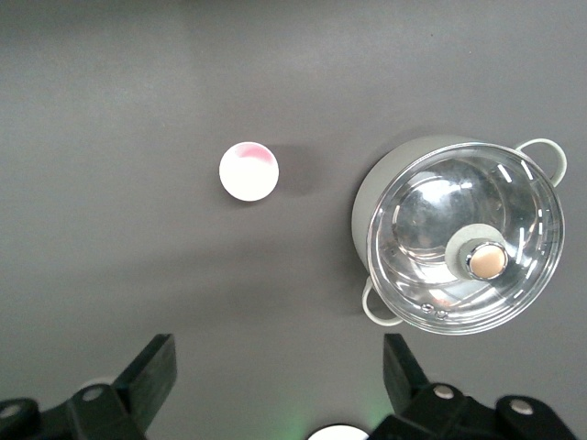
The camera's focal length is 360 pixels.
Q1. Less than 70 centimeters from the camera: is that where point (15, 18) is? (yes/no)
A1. Yes

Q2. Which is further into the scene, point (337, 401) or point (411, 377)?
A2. Point (337, 401)

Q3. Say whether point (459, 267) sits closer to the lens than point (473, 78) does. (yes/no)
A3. Yes

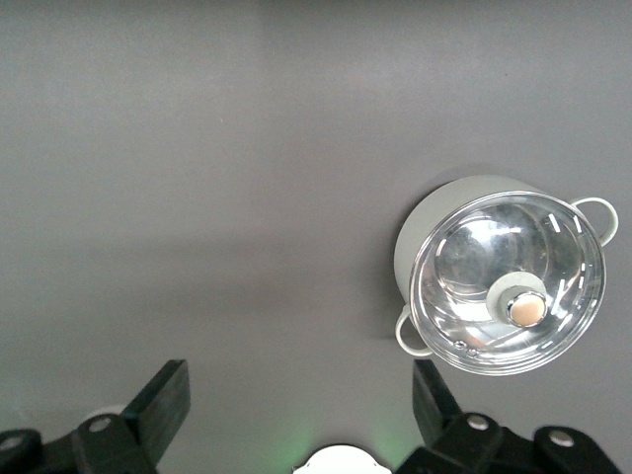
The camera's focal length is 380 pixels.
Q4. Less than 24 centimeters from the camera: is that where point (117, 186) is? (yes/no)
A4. No

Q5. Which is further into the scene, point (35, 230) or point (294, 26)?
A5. Point (35, 230)

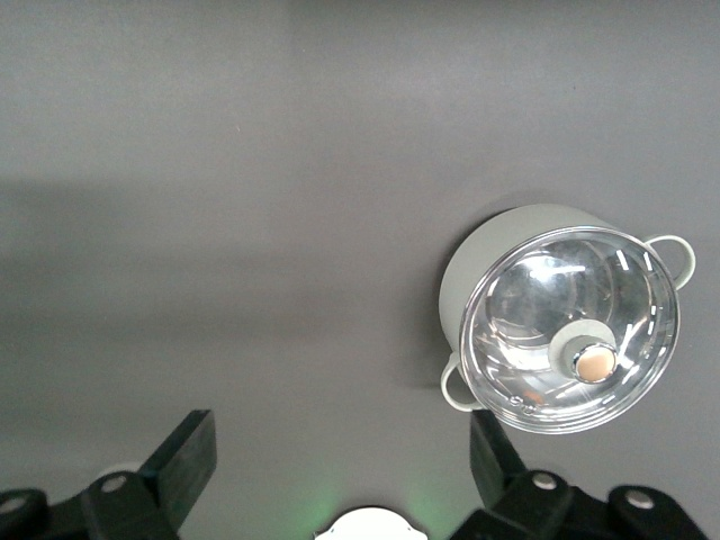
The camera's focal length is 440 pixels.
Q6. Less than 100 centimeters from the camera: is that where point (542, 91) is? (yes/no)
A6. Yes

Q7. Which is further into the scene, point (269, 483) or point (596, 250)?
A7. Point (269, 483)

